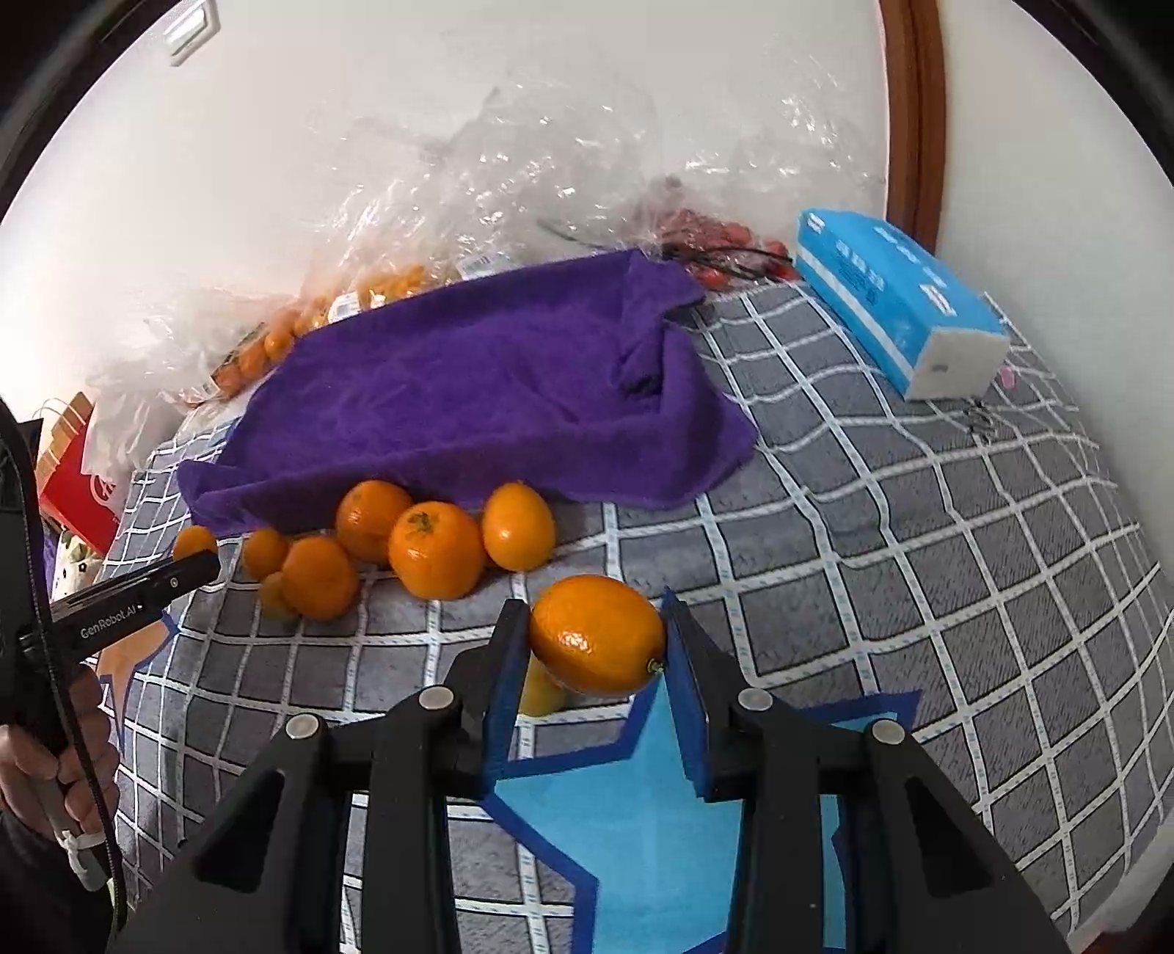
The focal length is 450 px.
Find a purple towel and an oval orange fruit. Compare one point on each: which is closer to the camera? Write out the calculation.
Purple towel: pixel (556, 379), depth ≈ 27.4 cm
Oval orange fruit: pixel (596, 634), depth ≈ 10.0 cm
Depths: 10.0 < 27.4
Closer to the camera: oval orange fruit
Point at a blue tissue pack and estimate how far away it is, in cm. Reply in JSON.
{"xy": [935, 339], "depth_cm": 17.7}
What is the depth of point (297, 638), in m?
0.192
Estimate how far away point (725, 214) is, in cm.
34.6
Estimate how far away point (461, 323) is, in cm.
34.4
